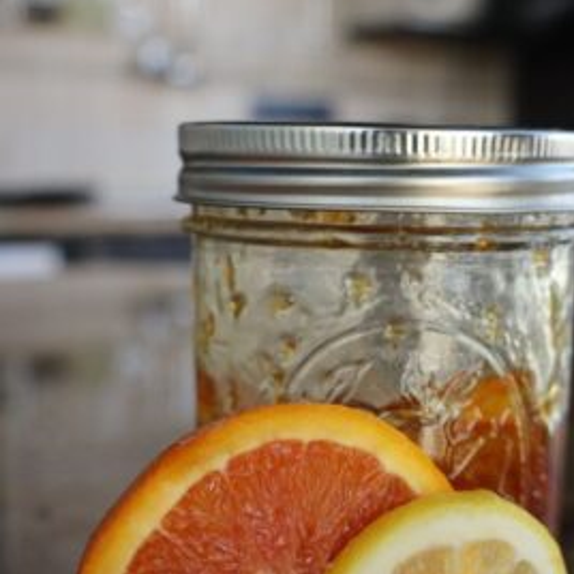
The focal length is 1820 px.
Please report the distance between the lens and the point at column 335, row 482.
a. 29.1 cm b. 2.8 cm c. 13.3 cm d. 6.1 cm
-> a.
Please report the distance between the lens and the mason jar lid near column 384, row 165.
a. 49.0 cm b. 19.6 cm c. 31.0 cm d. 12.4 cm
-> c.
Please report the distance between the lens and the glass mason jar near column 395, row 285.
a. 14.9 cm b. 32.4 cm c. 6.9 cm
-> b.
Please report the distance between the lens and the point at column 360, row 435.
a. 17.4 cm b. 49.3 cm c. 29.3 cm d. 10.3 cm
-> c.
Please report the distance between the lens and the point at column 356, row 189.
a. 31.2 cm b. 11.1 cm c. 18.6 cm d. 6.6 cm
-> a.
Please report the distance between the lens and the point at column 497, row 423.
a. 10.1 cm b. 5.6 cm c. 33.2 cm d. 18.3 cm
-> c.
